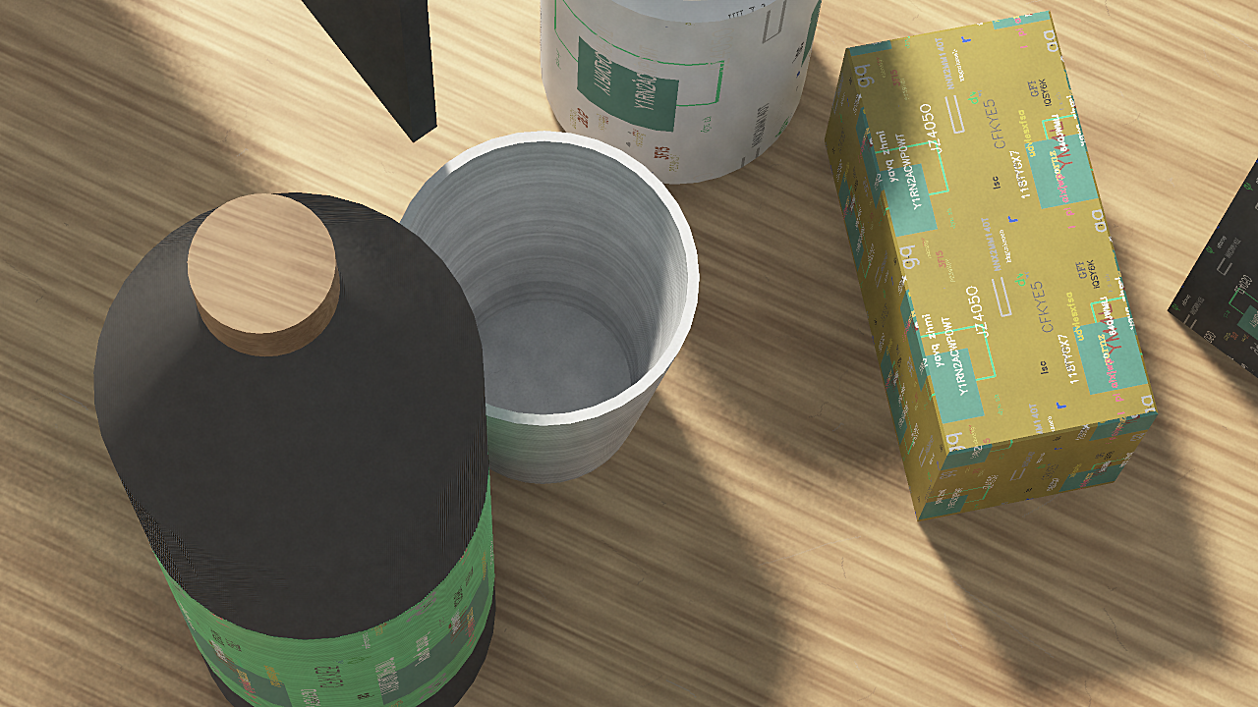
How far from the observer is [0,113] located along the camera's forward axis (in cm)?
100.6

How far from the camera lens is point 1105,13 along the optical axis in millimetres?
1026

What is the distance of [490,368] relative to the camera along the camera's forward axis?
98.2 centimetres

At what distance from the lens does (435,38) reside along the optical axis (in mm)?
1017

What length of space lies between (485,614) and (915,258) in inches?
6.14

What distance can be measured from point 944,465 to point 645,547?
10.3 centimetres

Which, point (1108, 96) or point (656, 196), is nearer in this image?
point (656, 196)

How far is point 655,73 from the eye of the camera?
91.6 centimetres

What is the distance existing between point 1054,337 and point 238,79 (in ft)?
0.89

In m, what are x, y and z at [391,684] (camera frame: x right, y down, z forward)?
(-0.063, 0.088, 0.873)

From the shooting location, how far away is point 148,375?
0.71 metres

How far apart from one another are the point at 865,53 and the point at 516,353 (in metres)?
0.14

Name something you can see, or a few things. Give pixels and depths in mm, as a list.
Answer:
- box [986,266]: 920 mm

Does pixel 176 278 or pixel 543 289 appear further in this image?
pixel 543 289

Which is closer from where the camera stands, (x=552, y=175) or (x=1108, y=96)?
(x=552, y=175)

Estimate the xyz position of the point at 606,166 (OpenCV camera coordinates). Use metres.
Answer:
(-0.006, -0.051, 0.899)

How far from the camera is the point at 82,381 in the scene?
3.219 feet

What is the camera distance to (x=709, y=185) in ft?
3.30
